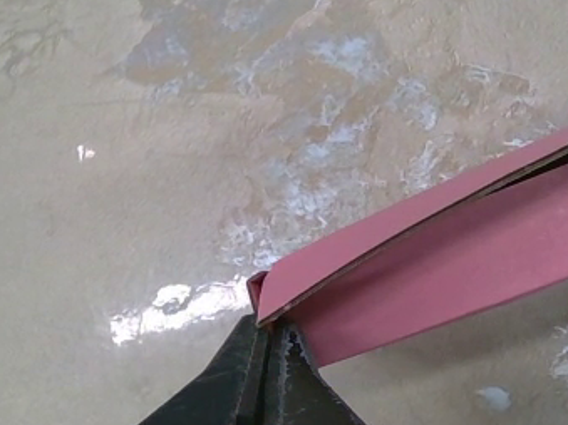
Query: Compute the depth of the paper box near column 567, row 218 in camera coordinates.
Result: 132 mm
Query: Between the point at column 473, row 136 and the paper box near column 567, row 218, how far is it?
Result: 97 mm
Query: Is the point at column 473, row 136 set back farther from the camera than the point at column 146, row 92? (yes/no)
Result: no
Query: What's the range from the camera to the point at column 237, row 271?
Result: 239 mm
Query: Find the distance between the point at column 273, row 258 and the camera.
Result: 236 mm
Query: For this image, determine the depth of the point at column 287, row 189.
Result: 240 mm
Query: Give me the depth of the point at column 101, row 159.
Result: 263 mm
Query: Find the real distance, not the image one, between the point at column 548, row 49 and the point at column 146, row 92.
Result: 152 mm
